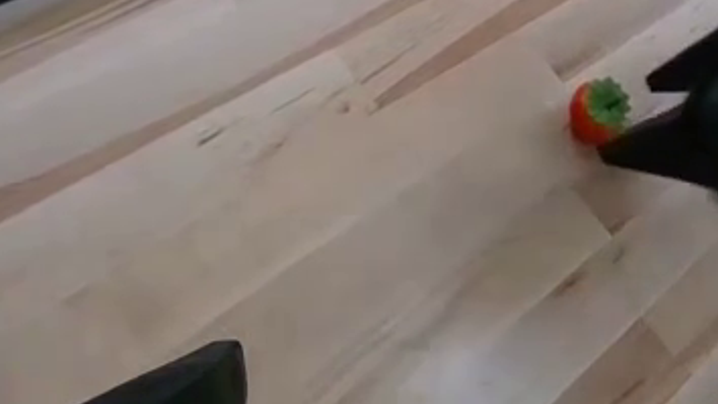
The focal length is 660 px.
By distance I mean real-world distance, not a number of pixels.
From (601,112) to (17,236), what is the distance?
29.9 centimetres

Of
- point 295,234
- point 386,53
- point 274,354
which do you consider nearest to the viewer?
point 274,354

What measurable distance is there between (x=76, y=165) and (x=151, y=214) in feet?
0.132

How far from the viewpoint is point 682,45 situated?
434 millimetres

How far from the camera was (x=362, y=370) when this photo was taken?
311mm

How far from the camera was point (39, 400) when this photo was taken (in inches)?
11.05

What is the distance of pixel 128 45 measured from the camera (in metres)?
0.349

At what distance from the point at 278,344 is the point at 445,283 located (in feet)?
0.294

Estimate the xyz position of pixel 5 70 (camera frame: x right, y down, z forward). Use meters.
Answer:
(-0.163, -0.060, 0.332)

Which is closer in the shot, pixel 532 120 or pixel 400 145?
pixel 400 145

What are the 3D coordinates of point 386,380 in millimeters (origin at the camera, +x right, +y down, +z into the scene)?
(14, 86, 311)

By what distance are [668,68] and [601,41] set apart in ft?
0.187

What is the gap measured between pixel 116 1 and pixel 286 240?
0.151 meters

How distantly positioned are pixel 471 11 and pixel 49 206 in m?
0.255

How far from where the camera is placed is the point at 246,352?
30.4 cm

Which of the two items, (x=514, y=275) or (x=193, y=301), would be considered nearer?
(x=193, y=301)

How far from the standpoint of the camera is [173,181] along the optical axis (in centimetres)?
32.8

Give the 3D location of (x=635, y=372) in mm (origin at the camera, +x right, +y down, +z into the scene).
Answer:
(152, 93, 338)

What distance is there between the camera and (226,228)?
12.75 inches

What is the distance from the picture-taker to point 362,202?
34.3cm

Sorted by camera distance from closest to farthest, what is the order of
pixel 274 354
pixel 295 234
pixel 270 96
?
pixel 274 354 < pixel 295 234 < pixel 270 96

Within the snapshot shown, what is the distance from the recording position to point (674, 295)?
0.362m
